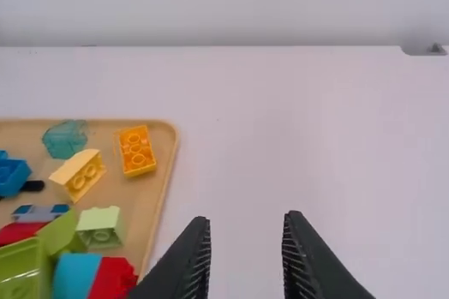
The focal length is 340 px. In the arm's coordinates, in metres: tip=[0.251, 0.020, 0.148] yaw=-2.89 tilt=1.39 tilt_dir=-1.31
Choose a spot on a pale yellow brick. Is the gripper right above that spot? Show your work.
Pale yellow brick: pixel (79, 174)
Going straight down, the gripper lands: below the image
Gap right in the image ≈ -0.169 m
Gap up in the image ≈ 0.166 m
Image right, in the arm's axes = (cos(yaw), sin(yaw)) = (cos(-2.89), sin(-2.89)) = (-0.969, -0.249)
Image up, in the arm's axes = (-sin(yaw), cos(yaw)) = (0.249, -0.969)
Move = gap right × image right + gap up × image up = -0.169 × (-0.969, -0.249) + 0.166 × (0.249, -0.969) = (0.205, -0.119) m
Target = tip + move = (0.251, 0.020) + (0.205, -0.119) = (0.456, -0.099) m
Distance to move = √(0.205² + (-0.119)²) = 0.237 m
Lined up (within 0.02 m)? 0.237 ≥ 0.02, so no
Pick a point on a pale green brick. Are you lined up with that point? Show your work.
Pale green brick: pixel (100, 225)
Going straight down, the gripper lands: below the image
Gap right in the image ≈ -0.125 m
Gap up in the image ≈ 0.105 m
Image right, in the arm's axes = (cos(yaw), sin(yaw)) = (cos(-2.89), sin(-2.89)) = (-0.969, -0.249)
Image up, in the arm's axes = (-sin(yaw), cos(yaw)) = (0.249, -0.969)
Move = gap right × image right + gap up × image up = -0.125 × (-0.969, -0.249) + 0.105 × (0.249, -0.969) = (0.147, -0.071) m
Target = tip + move = (0.251, 0.020) + (0.147, -0.071) = (0.398, -0.051) m
Distance to move = √(0.147² + (-0.071)²) = 0.163 m
Lined up (within 0.02 m)? 0.163 ≥ 0.02, so no
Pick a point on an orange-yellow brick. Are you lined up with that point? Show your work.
Orange-yellow brick: pixel (137, 150)
Going straight down, the gripper lands: below the image
Gap right in the image ≈ -0.121 m
Gap up in the image ≈ 0.200 m
Image right, in the arm's axes = (cos(yaw), sin(yaw)) = (cos(-2.89), sin(-2.89)) = (-0.969, -0.249)
Image up, in the arm's axes = (-sin(yaw), cos(yaw)) = (0.249, -0.969)
Move = gap right × image right + gap up × image up = -0.121 × (-0.969, -0.249) + 0.200 × (0.249, -0.969) = (0.167, -0.164) m
Target = tip + move = (0.251, 0.020) + (0.167, -0.164) = (0.418, -0.144) m
Distance to move = √(0.167² + (-0.164)²) = 0.234 m
Lined up (within 0.02 m)? 0.234 ≥ 0.02, so no
